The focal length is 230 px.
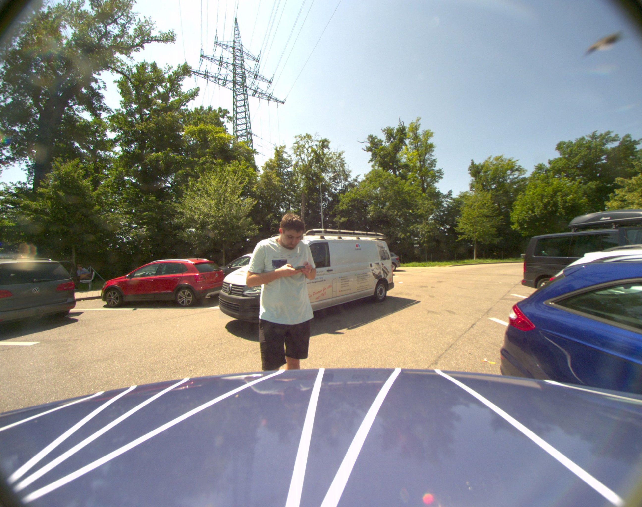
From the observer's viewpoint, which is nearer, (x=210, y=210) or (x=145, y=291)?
(x=145, y=291)

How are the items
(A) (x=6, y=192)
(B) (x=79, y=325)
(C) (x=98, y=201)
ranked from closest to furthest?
(B) (x=79, y=325), (C) (x=98, y=201), (A) (x=6, y=192)

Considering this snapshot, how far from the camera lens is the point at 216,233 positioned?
16.6 m

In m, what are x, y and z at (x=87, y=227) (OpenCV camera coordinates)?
(-12.52, -1.54, 12.03)

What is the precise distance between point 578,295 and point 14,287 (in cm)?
953

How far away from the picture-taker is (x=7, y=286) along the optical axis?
5.13m

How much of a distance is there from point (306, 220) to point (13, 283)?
23.4m

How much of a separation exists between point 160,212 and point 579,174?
77.5 m

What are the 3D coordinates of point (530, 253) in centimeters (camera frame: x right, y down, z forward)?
(635, -9, 688)

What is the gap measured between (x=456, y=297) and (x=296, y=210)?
78.3 ft

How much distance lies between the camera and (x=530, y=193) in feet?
87.0

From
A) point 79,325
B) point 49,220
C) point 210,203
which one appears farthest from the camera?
point 210,203

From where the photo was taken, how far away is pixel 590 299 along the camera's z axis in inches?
56.4

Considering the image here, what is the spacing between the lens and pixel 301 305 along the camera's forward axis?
204 centimetres

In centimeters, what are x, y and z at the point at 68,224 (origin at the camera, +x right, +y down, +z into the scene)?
(-1284, -161, 1141)

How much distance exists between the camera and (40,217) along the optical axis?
1138 cm

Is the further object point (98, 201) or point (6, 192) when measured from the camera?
point (6, 192)

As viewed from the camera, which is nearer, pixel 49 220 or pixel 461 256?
pixel 49 220

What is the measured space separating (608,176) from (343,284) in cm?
6944

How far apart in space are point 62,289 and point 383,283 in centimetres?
851

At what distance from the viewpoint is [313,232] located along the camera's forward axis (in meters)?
29.5

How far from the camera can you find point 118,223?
535 inches

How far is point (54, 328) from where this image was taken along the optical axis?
5.66m
